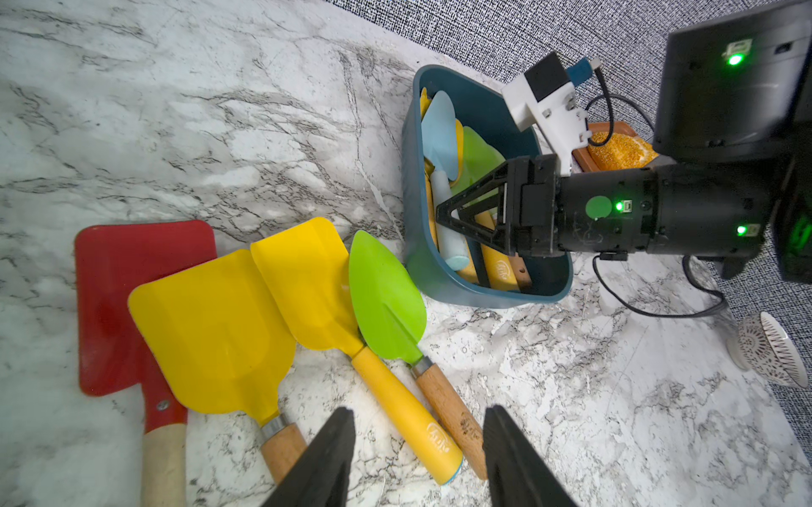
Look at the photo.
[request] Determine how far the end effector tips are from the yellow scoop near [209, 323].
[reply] 0.145 meters
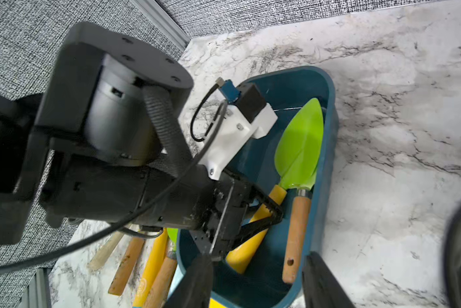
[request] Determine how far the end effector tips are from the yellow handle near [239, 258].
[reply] 0.174 meters
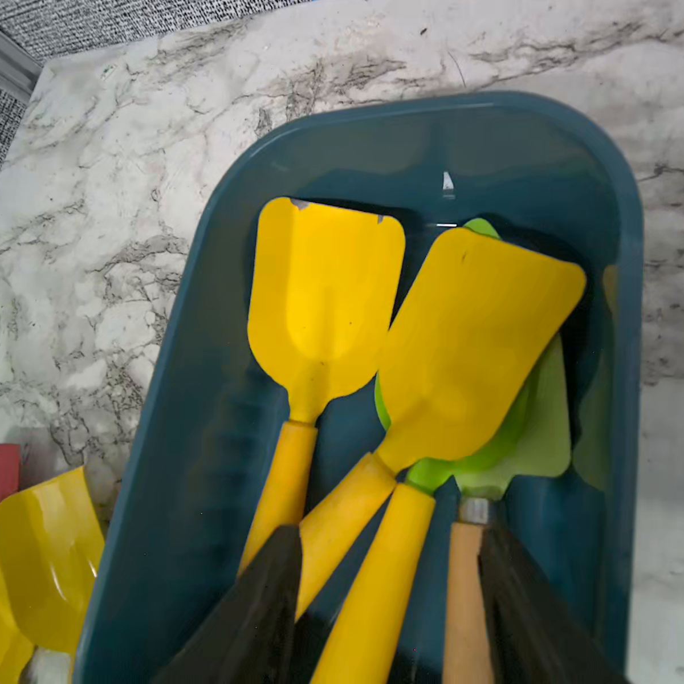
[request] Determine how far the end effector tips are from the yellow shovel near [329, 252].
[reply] 0.122 meters
